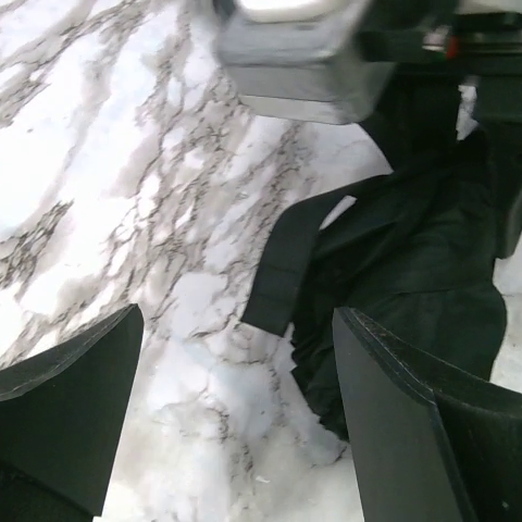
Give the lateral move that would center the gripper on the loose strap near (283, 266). right: 17 mm
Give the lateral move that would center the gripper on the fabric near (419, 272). right: 73 mm
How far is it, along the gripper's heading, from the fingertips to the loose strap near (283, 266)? 38 mm
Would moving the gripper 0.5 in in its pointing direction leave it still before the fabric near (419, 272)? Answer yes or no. yes
